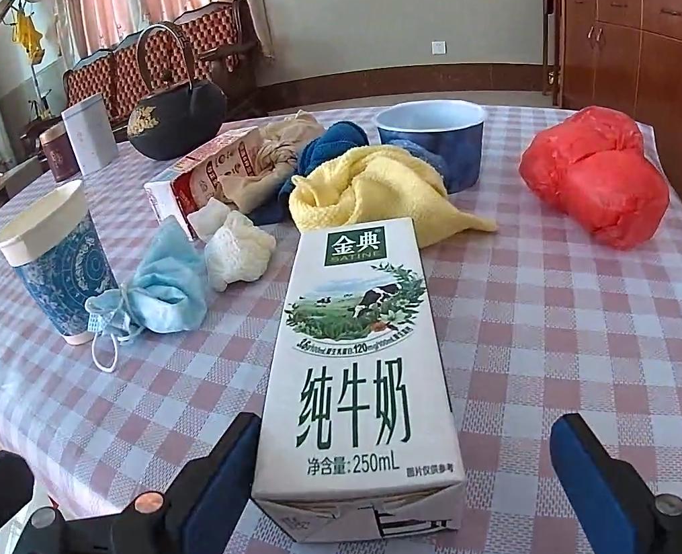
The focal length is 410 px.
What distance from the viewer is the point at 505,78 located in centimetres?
228.5

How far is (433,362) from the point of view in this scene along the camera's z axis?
114mm

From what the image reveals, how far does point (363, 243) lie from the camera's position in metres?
0.174

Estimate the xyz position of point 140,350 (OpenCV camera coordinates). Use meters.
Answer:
(-0.112, 0.038, 0.207)

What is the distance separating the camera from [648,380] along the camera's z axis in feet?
0.417

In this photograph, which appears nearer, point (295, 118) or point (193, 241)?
point (193, 241)

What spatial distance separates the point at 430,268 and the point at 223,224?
0.404ft

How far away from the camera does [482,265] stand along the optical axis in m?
0.207

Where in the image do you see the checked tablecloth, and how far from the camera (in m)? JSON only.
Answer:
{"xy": [571, 327], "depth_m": 0.160}

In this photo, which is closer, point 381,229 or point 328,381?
point 328,381

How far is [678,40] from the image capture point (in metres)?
0.767

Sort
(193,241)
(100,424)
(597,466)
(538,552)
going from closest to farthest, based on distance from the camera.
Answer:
(597,466) < (538,552) < (100,424) < (193,241)

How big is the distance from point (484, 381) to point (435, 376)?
0.051m

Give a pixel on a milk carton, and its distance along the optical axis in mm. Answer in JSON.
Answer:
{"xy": [359, 372], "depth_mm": 116}

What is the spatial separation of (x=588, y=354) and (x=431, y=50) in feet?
8.569

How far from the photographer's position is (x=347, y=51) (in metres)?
2.352

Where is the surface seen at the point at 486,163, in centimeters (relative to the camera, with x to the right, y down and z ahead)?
(11.6, -9.4, 31.4)

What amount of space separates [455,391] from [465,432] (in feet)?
0.064

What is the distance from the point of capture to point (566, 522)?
0.096 m
